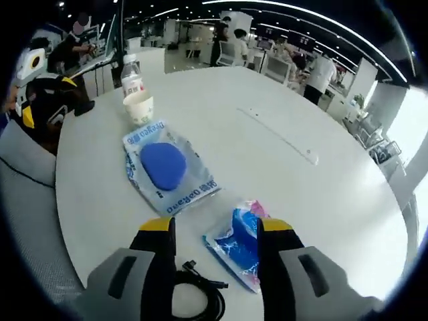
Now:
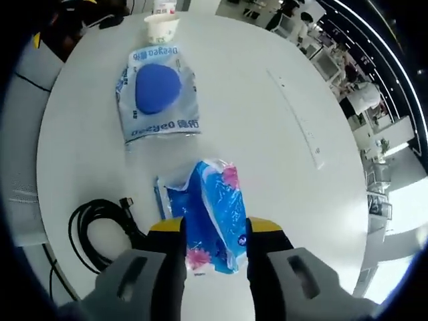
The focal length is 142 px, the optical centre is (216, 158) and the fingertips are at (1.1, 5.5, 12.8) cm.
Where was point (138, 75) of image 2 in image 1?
[141, 159]
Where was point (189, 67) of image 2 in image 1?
[182, 137]
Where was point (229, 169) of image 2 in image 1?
[254, 204]
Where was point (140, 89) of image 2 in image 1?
[151, 170]
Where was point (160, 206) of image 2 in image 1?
[217, 255]
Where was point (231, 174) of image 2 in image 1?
[257, 207]
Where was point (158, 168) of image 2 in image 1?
[202, 228]
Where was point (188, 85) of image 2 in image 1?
[189, 153]
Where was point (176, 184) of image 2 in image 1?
[223, 234]
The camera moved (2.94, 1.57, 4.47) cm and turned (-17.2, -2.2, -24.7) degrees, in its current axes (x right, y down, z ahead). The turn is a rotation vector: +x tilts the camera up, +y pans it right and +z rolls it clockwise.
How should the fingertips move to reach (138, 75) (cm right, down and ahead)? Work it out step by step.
In image 1: (141, 159)
Lens distortion: too large to triangulate
Estimated depth ≈ 18.4 cm
Right of the camera ≈ -13.3 cm
Down from the camera ≈ -14.0 cm
Offset = (right, down, depth) − fingertips = (-13.3, -14.0, 18.4) − (1.1, 5.5, 12.8) = (-14.4, -19.5, 5.6) cm
If I closed now, would that point be between the fingertips? no
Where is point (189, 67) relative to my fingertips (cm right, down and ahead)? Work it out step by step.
In image 1: (182, 137)
Lens distortion: too large to triangulate
Estimated depth ≈ 21.4 cm
Right of the camera ≈ -4.8 cm
Down from the camera ≈ -16.2 cm
Offset = (right, down, depth) − fingertips = (-4.8, -16.2, 21.4) − (1.1, 5.5, 12.8) = (-5.9, -21.7, 8.6) cm
If I closed now, would that point be between the fingertips? no
